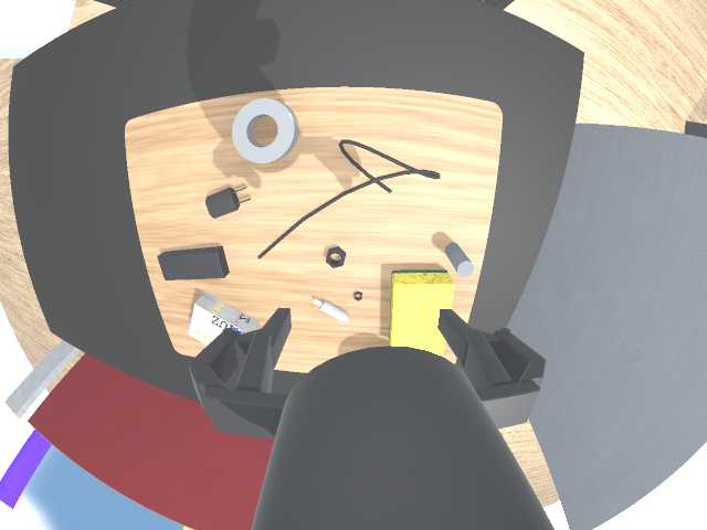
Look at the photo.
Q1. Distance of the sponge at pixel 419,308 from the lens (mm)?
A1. ~292 mm

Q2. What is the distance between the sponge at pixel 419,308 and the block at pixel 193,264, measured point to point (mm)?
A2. ~263 mm

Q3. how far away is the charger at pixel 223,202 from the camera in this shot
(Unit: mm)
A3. ~271 mm

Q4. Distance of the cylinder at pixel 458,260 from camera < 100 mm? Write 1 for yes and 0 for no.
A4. 0

